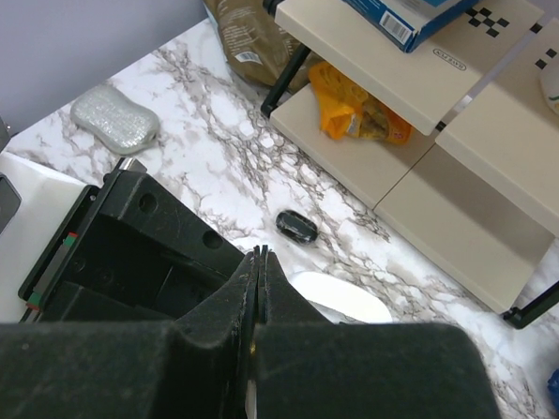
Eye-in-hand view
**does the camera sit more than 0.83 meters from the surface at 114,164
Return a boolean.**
false

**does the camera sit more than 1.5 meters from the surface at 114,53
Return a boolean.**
false

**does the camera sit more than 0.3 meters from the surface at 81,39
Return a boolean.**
true

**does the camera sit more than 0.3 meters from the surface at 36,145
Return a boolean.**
true

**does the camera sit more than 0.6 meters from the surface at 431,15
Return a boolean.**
false

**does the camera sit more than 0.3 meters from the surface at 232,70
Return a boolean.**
true

